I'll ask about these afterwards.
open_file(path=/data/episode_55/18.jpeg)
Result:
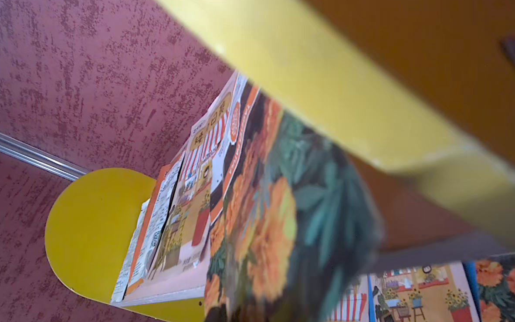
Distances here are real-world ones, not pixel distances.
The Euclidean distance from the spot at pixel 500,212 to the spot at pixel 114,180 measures 520 millimetres.
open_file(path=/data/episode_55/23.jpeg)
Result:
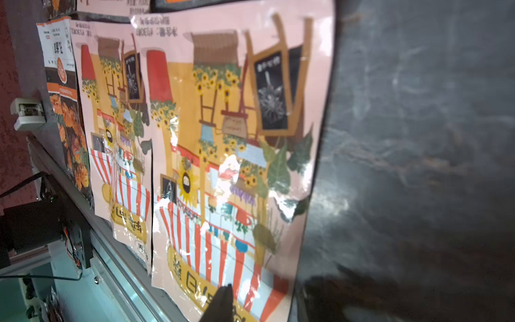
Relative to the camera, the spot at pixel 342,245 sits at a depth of 81 millimetres.
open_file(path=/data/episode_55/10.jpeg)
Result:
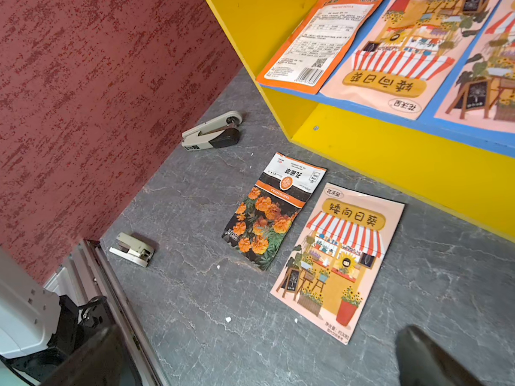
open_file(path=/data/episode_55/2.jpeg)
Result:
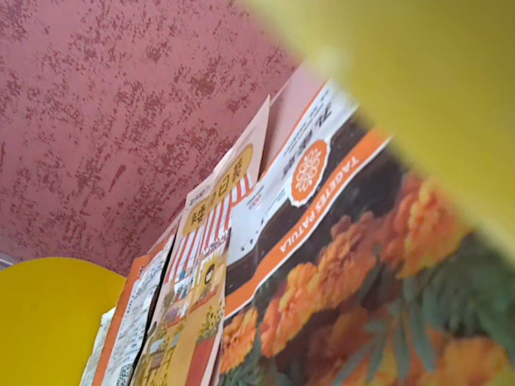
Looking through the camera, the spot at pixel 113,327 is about 370 millimetres away.
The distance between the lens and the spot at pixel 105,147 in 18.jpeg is 700 millimetres.
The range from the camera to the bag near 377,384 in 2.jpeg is 83 millimetres.
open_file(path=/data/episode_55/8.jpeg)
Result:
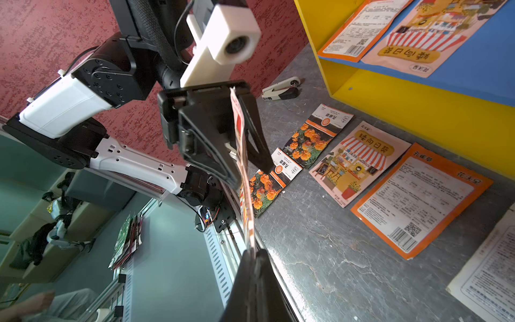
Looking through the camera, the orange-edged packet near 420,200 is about 305 millimetres away.
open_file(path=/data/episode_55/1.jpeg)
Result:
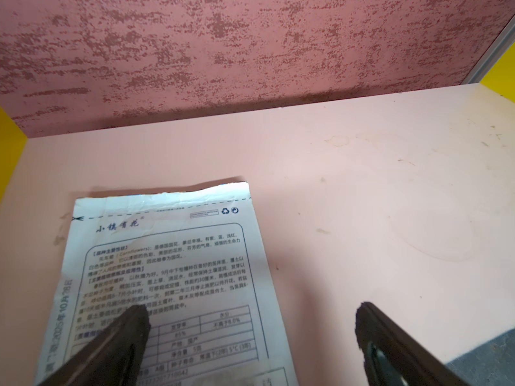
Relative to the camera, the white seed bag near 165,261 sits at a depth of 112 millimetres.
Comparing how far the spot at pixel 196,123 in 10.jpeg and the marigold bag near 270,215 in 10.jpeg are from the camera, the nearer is the marigold bag near 270,215 in 10.jpeg.
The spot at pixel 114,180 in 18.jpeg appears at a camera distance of 485 millimetres.
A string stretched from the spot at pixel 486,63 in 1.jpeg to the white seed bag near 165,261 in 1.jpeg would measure 773 millimetres.
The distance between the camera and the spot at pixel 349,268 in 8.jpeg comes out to 318 millimetres.
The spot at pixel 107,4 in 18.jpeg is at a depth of 404 millimetres.
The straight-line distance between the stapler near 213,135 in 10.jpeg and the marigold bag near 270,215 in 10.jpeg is 236 millimetres.
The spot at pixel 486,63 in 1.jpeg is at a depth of 519 millimetres.
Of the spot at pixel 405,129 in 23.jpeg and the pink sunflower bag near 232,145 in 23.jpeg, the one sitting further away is the pink sunflower bag near 232,145 in 23.jpeg.
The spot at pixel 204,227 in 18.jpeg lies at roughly 192 millimetres from the camera.
